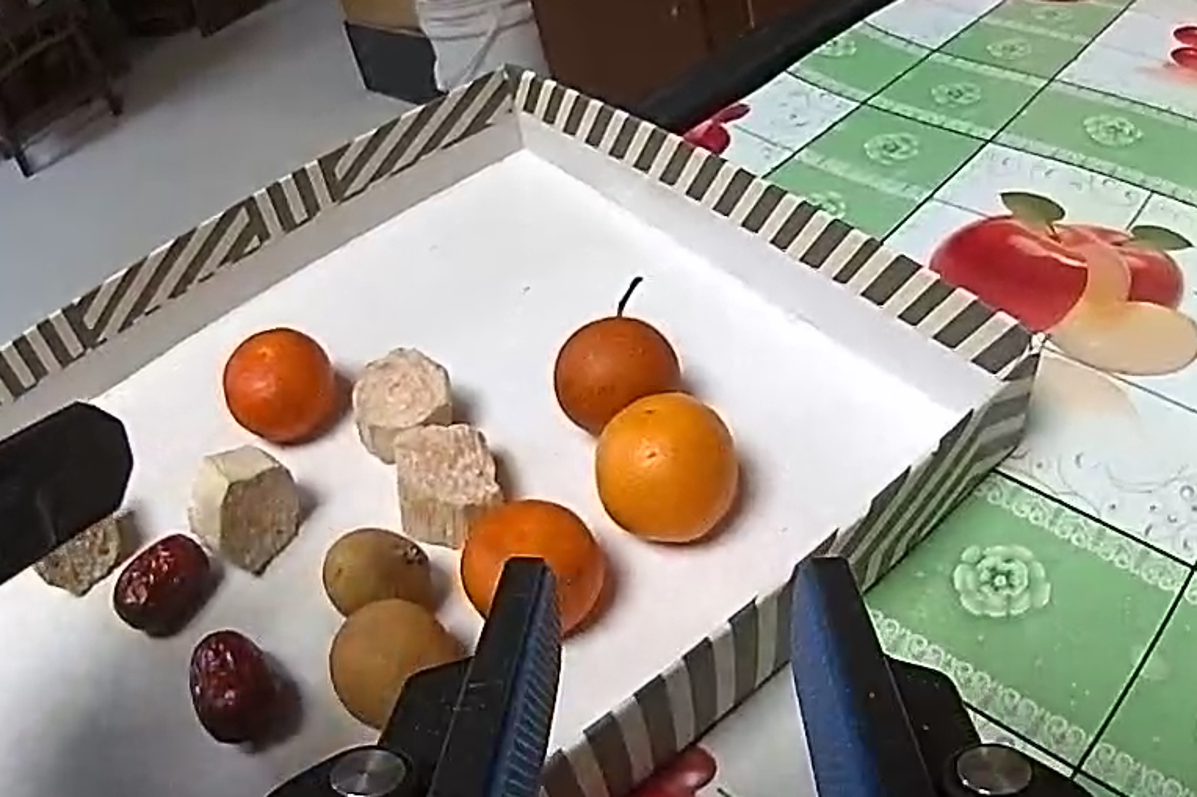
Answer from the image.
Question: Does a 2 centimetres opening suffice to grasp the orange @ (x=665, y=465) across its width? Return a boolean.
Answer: False

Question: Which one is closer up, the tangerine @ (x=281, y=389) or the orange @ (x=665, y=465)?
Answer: orange

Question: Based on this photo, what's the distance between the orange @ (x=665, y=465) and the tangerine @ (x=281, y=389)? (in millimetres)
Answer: 116

